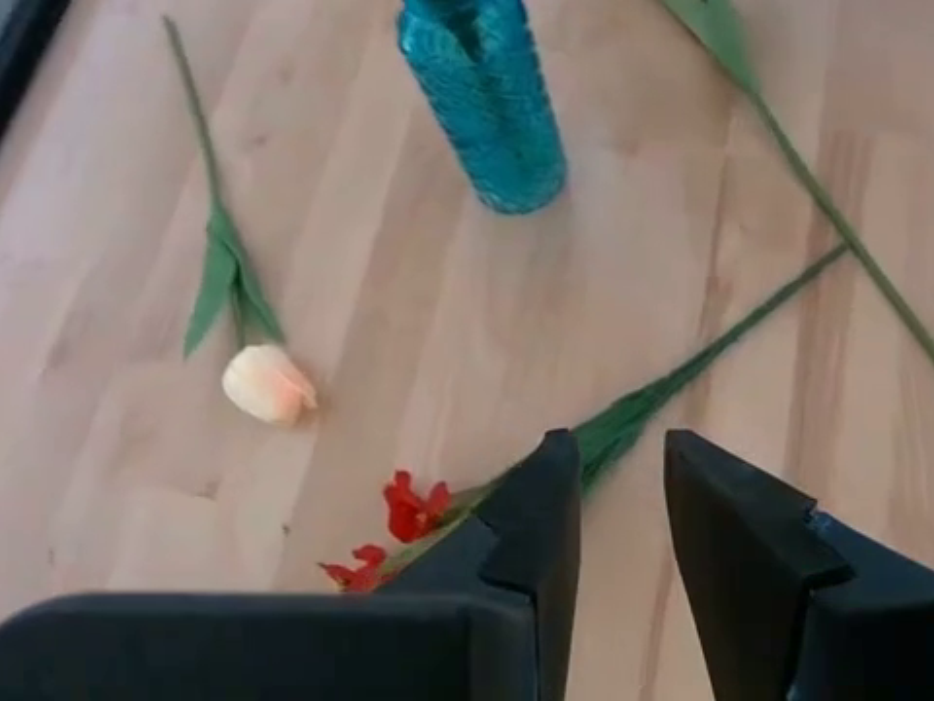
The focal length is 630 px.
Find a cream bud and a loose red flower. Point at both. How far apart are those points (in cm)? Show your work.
Cream bud: pixel (265, 382), depth ≈ 31.9 cm
Loose red flower: pixel (403, 511), depth ≈ 29.8 cm
Offset in the image plane ≈ 9.6 cm
Depth offset = 31.9 − 29.8 = 2.1 cm
Straight-line distance = √(offset in the image plane² + depth offset²) = √(9.6² + 2.1²) = 9.8 cm
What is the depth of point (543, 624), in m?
0.066
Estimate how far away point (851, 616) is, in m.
0.051
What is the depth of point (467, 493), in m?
0.308
